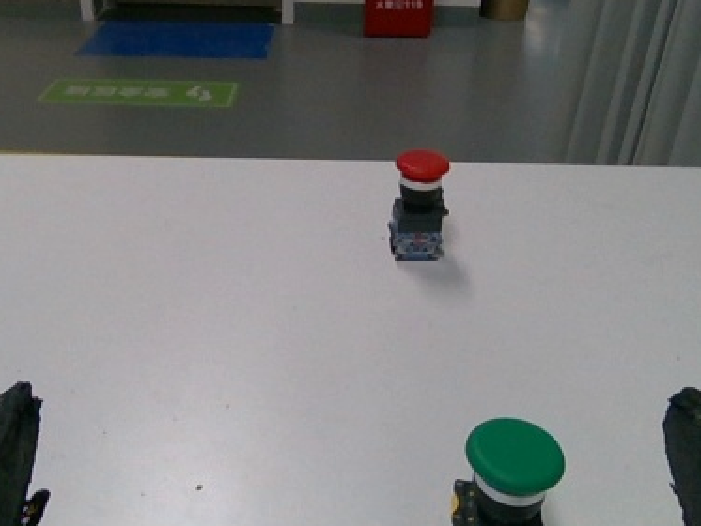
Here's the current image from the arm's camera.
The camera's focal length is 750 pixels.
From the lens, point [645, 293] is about 21 inches away.
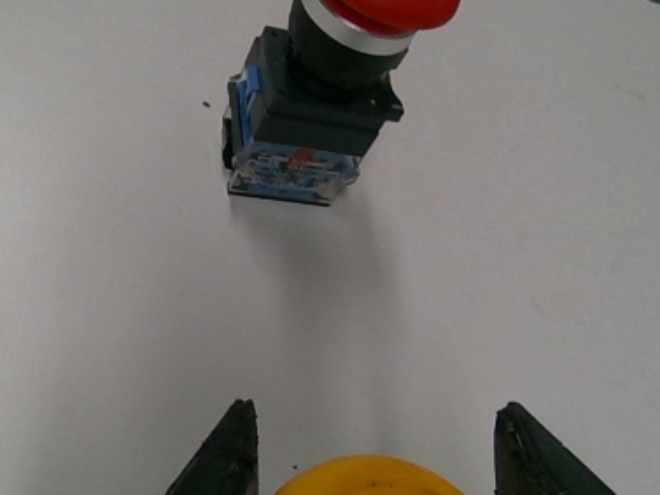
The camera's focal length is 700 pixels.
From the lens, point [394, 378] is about 7 inches away.
